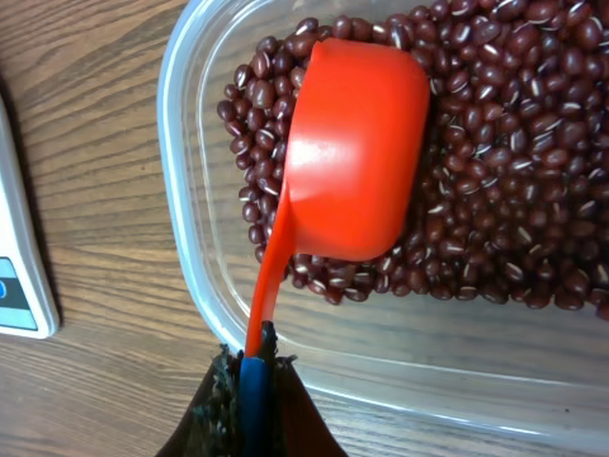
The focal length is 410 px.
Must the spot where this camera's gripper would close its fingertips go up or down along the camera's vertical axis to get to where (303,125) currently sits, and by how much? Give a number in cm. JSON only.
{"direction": "up", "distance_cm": 6.1}

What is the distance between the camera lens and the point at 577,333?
0.506 feet

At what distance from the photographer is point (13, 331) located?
0.900 feet

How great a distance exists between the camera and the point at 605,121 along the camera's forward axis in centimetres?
12.0

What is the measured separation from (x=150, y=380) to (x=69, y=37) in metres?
0.21

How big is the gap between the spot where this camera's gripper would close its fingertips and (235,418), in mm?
30

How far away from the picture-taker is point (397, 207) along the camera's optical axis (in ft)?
0.37

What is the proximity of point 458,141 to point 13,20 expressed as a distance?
0.866ft

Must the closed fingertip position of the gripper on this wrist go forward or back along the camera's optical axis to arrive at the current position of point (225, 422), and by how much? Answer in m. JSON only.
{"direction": "back", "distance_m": 0.032}

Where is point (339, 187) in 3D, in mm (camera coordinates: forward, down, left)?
(108, -11, -9)

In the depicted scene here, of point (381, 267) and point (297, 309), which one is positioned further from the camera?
point (297, 309)

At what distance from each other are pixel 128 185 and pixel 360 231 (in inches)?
6.31

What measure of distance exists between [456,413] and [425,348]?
0.03 m

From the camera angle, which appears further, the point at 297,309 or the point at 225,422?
the point at 297,309

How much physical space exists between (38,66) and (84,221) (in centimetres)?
9.6

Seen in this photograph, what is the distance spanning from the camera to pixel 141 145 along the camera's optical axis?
0.21 metres

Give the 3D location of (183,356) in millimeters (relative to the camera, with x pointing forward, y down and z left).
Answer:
(233, 74, 70)

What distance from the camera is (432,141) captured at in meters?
0.13

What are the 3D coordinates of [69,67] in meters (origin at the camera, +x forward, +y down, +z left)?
(0.221, -0.092, 0.134)

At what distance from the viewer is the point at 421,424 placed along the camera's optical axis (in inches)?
7.27

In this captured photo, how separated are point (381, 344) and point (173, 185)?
11.7cm

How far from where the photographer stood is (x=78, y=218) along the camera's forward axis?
0.801 feet

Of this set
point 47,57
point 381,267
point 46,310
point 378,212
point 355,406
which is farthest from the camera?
point 46,310

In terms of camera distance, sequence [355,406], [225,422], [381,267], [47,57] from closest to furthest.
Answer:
[225,422], [381,267], [355,406], [47,57]

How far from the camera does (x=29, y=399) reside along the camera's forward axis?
0.31 meters

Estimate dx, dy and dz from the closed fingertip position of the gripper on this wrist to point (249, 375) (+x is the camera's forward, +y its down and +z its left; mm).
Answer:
(-17, -7, 1)

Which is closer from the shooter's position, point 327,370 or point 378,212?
point 378,212
